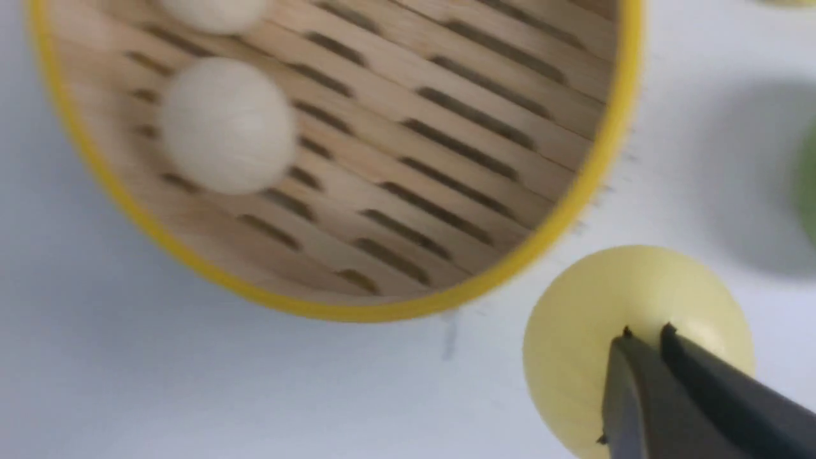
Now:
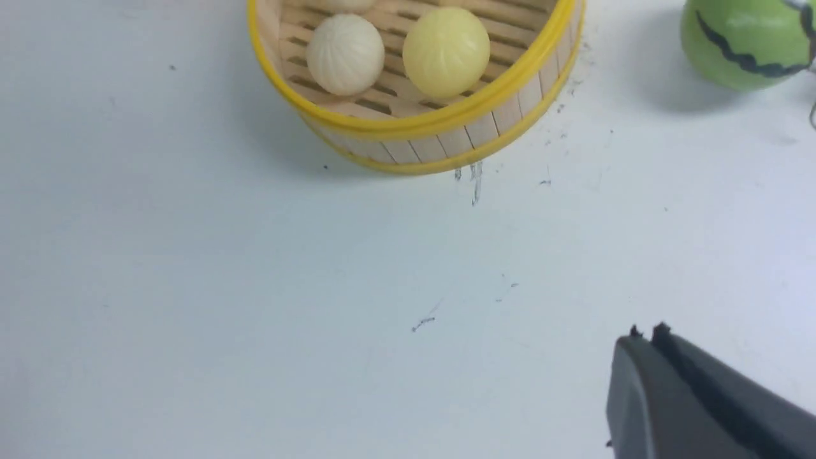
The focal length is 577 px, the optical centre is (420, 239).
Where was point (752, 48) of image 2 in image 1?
out of view
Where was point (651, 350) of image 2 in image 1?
on the gripper
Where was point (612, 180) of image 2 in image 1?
hidden
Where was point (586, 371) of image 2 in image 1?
out of view
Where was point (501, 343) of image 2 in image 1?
out of view
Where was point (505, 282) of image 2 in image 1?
out of view
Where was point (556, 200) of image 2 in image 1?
hidden
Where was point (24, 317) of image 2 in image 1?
out of view
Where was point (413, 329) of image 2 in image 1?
out of view
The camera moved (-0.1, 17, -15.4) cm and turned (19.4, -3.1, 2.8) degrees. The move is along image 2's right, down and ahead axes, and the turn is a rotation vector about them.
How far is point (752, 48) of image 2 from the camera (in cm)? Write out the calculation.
Same point in image 1: out of view, so can't triangulate
Estimated depth ≈ 30.3 cm
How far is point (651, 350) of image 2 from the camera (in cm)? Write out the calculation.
Same point in image 1: it moves with the camera, so can't triangulate
Estimated depth ≈ 10.1 cm
